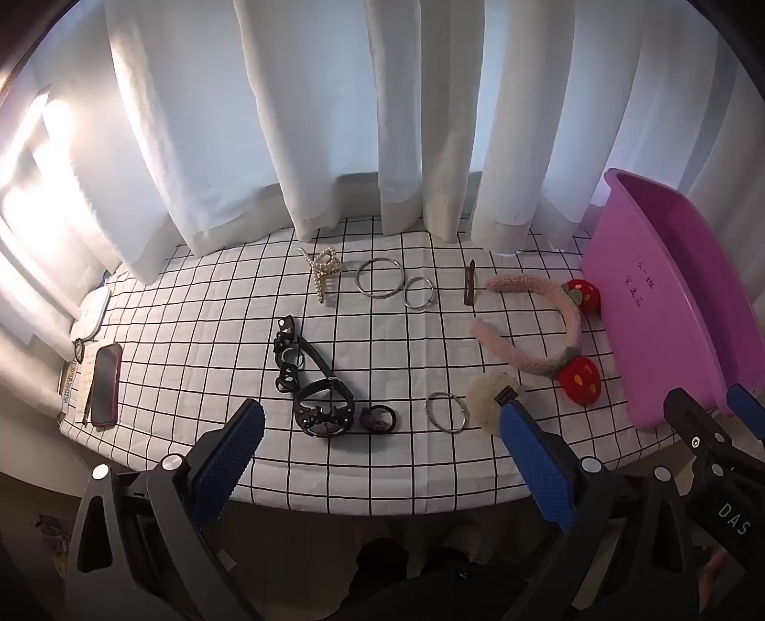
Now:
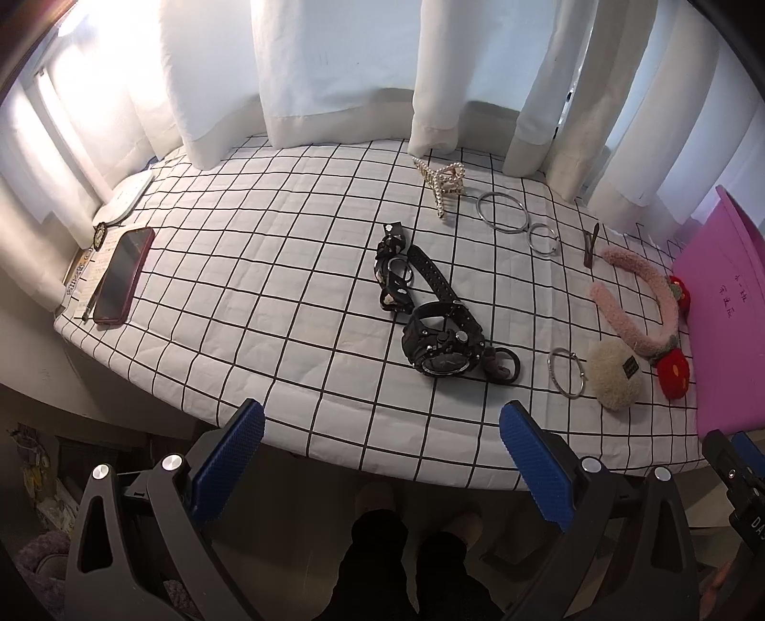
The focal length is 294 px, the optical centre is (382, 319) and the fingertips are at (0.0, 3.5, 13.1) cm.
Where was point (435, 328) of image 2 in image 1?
[323, 398]
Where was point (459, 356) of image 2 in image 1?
[329, 424]
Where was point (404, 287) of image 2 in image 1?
[293, 374]
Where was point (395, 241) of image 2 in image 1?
[284, 336]
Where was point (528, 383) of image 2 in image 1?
[407, 429]
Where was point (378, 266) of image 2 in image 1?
[277, 357]
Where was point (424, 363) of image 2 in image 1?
[309, 431]
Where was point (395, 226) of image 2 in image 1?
[286, 319]
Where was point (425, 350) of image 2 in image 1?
[304, 423]
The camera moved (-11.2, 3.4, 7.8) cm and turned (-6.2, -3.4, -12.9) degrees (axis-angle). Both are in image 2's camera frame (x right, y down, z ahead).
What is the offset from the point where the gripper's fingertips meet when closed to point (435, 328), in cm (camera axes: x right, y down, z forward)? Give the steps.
Match in image 1: (323, 398)
Lens distortion: small
Without the rotation = (323, 398) rotated by (6.2, 3.4, 12.9) degrees = (330, 352)
Parallax in x = 330 - 435 = -105 px
Pixels from centre = 330 - 382 = -52 px
Depth = (focal length × move right - pixels from centre × move ahead) / parallax = (294 × (-11.2) - (-52) × 7.8) / (-105) = (-3292.8 - (-405.6)) / (-105) = -2887.2 / (-105) = 27.5 cm
Right of the camera = (x - centre x) × depth / focal length = (435 - 382) × 27.5 / 294 = 5.0 cm
Down from the camera = (y - centre y) × depth / focal length = (328 - 319) × 27.5 / 294 = 0.8 cm
From the fingertips = (right, down, depth) - fingertips = (5.0, 0.8, 27.5) - (0.0, 3.5, 13.1) = (5.0, -2.7, 14.4) cm
Would closing now pinch that exact spot? no
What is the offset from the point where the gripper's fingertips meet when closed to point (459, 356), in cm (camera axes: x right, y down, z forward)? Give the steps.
Match in image 1: (329, 424)
Lens distortion: small
Without the rotation = (329, 424) rotated by (6.2, 3.4, 12.9) degrees = (330, 377)
Parallax in x = 330 - 459 = -129 px
Pixels from centre = 330 - 382 = -52 px
Depth = (focal length × move right - pixels from centre × move ahead) / parallax = (294 × (-11.2) - (-52) × 7.8) / (-129) = (-3292.8 - (-405.6)) / (-129) = -2887.2 / (-129) = 22.4 cm
Right of the camera ≈ 6.0 cm
Down from the camera ≈ 2.9 cm
From the fingertips = (right, down, depth) - fingertips = (6.0, 2.9, 22.4) - (0.0, 3.5, 13.1) = (6.0, -0.6, 9.3) cm
Would closing now pinch that exact spot? no
